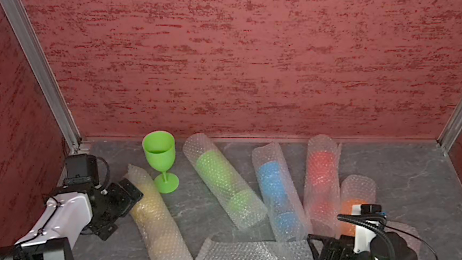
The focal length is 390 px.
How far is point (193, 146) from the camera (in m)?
1.101
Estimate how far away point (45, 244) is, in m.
0.510
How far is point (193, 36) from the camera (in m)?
0.980
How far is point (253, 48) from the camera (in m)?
1.004
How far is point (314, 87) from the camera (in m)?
1.101
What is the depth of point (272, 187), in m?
1.019
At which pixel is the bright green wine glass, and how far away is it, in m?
(160, 146), 1.067 m
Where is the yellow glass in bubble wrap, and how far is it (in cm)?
(169, 248), 89.6 cm
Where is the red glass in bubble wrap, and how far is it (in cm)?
(322, 181), 103.9 cm
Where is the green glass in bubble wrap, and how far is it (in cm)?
(241, 207), 98.4 cm
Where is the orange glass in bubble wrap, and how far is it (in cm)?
(357, 190), 100.7 cm
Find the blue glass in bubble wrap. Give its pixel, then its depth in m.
(286, 210), 0.976 m
